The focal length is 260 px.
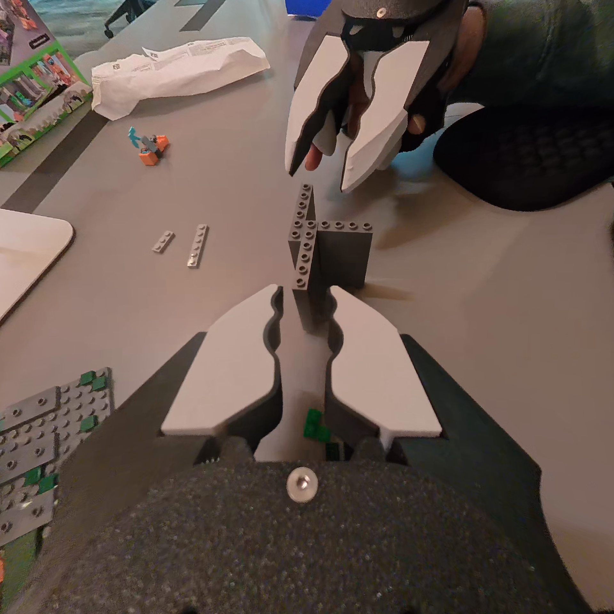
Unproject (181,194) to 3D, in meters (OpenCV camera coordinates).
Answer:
(-0.132, -0.119, 0.272)

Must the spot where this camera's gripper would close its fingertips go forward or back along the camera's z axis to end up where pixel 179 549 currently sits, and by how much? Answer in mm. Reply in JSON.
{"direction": "back", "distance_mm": 103}

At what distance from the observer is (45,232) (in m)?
0.257

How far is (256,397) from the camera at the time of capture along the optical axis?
70mm

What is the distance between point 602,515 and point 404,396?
15.3 cm

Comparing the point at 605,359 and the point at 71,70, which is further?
the point at 71,70

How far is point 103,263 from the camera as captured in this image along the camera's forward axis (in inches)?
9.32

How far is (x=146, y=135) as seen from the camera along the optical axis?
1.091ft

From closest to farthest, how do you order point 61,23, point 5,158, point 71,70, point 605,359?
point 605,359, point 5,158, point 71,70, point 61,23

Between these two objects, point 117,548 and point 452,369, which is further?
point 452,369

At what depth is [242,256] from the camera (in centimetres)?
22.6

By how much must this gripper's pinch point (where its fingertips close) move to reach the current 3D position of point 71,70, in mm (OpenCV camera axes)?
(-338, -331, 228)

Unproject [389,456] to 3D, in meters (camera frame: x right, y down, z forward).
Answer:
(0.021, 0.038, 0.065)

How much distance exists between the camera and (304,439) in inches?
6.13

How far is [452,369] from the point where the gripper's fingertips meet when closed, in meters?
0.109

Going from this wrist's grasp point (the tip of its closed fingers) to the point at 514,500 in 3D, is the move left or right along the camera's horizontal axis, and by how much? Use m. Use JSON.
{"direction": "right", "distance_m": 0.043}

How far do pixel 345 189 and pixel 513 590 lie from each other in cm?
17.8

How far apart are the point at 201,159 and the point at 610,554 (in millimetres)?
428

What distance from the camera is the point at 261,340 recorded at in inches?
3.52

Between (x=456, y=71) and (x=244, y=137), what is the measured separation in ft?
0.727

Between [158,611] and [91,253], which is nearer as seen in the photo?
[158,611]

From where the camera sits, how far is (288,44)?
1.437ft

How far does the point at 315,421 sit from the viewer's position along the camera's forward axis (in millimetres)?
156

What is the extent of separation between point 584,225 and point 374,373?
255 millimetres

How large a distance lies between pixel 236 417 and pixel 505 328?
0.620 feet

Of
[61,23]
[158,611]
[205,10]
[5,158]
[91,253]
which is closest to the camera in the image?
[158,611]

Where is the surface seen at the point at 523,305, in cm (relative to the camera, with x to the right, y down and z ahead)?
(15.2, -0.1, 18.2)
